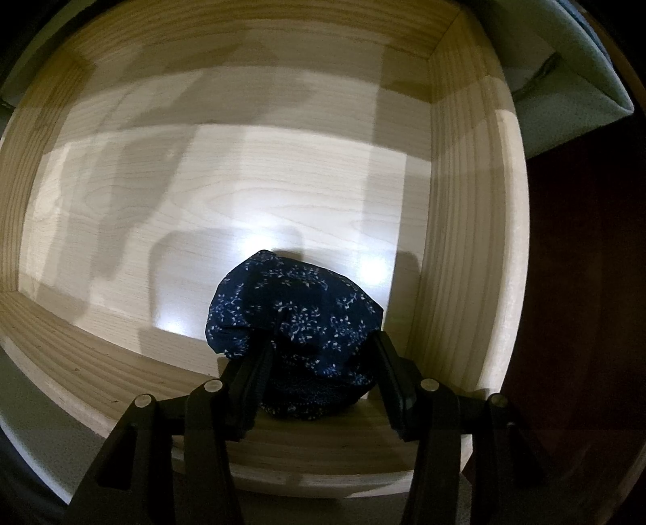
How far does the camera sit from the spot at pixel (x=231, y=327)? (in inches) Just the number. 4.0
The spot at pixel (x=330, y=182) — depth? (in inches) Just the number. 5.7
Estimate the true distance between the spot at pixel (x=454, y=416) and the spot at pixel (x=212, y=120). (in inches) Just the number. 8.1
